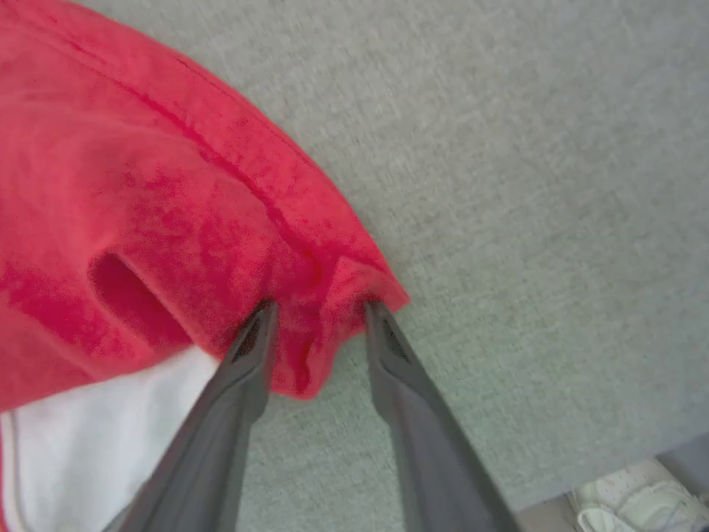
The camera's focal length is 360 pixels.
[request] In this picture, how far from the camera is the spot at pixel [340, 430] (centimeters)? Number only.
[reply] 12.7
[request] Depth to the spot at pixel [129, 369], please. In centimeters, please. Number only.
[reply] 12.4
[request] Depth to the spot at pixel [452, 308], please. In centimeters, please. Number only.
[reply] 12.9
